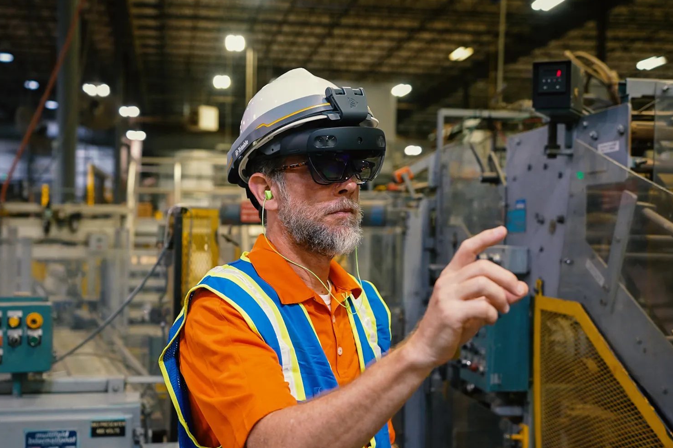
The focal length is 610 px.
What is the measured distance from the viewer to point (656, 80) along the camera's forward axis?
2900mm

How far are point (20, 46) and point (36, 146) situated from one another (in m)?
8.37

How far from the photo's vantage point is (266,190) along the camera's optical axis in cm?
158

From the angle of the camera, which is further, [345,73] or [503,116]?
[345,73]

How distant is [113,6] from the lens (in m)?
13.2

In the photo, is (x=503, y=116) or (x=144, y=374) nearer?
(x=144, y=374)

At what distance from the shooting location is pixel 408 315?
17.5 feet

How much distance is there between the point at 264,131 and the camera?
152 centimetres

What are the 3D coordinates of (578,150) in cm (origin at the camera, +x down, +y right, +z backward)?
(-39, 128, -325)

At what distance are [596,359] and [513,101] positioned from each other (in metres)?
18.6

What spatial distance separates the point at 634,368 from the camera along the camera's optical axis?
8.96 feet

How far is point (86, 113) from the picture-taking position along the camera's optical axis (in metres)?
9.63

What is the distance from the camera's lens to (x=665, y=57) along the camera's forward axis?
15217 millimetres

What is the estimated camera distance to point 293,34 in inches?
603

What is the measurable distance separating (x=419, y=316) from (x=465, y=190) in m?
1.20

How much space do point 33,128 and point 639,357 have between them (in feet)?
21.1

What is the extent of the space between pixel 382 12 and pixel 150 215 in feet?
21.7

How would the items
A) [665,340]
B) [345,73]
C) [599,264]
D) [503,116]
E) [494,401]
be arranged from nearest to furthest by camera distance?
[665,340] < [599,264] < [494,401] < [503,116] < [345,73]

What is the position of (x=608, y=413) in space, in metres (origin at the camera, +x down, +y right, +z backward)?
(0.89, 1.27, -2.86)

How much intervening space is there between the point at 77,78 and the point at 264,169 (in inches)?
369

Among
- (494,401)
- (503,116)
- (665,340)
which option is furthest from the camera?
(503,116)

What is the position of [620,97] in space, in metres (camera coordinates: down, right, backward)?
(-0.65, 1.47, -3.17)
